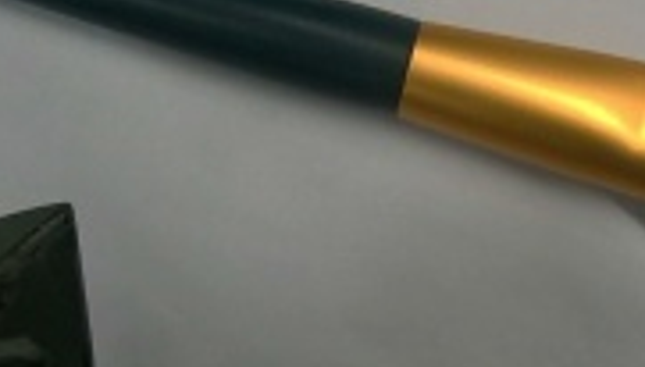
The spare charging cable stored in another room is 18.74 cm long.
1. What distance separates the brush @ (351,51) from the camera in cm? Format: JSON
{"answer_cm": 13.0}
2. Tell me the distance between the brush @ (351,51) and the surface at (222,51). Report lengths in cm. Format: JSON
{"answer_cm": 2.3}
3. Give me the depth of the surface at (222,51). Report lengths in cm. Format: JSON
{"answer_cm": 13.7}
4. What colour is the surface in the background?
The surface is grey.
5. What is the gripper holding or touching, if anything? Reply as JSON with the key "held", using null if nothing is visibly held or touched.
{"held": null}
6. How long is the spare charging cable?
The spare charging cable is 18.74 cm long.
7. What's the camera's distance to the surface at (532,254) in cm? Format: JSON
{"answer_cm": 13.7}
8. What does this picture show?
A dark teal handle with a shiny gold section, looking like part of a brush, lies across a plain grey surface, with a dark angular object at the lower left.
